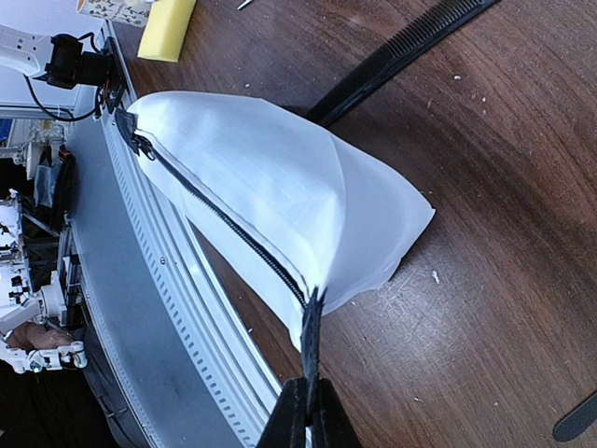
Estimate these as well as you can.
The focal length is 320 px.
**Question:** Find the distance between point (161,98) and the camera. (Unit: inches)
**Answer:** 6.1 in.

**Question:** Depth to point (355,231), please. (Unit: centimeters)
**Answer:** 10.2 cm.

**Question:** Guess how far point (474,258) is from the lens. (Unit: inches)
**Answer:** 6.7 in.

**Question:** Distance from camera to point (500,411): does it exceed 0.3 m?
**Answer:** Nope.

